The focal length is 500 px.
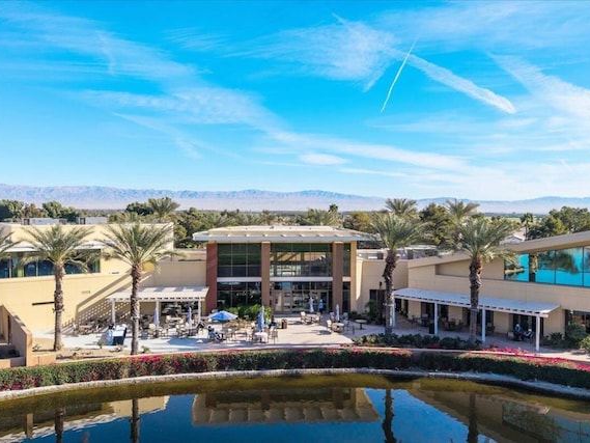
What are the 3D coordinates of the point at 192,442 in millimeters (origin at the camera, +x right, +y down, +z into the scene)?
(-3502, 7549, 17025)

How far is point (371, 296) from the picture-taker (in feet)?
112

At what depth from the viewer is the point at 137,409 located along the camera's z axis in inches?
778

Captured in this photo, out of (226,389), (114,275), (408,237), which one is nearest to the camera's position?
(226,389)

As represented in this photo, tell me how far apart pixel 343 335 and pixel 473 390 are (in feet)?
27.2

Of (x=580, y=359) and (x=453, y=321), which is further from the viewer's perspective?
(x=453, y=321)

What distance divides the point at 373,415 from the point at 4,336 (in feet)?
68.1

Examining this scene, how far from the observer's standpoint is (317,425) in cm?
1849

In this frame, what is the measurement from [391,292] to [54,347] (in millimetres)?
17806

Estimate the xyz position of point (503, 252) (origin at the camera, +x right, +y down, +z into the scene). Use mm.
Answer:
(11158, 1670, 26404)

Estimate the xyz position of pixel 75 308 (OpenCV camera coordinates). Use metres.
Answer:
(-13.30, 5.28, 30.29)

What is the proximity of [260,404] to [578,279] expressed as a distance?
18.0 metres

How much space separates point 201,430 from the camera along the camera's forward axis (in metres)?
18.1

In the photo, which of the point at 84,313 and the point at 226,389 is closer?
the point at 226,389

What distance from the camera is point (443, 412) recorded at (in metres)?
19.4

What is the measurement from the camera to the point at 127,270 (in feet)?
110

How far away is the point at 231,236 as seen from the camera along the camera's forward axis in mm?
32162

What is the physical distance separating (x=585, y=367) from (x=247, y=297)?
65.1ft

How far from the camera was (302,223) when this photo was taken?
74617mm

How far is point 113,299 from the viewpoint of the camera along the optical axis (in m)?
29.4

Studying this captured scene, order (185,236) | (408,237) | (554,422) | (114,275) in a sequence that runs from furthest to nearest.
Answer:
(185,236) → (114,275) → (408,237) → (554,422)

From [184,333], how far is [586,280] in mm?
21828

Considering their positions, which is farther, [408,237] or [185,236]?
[185,236]
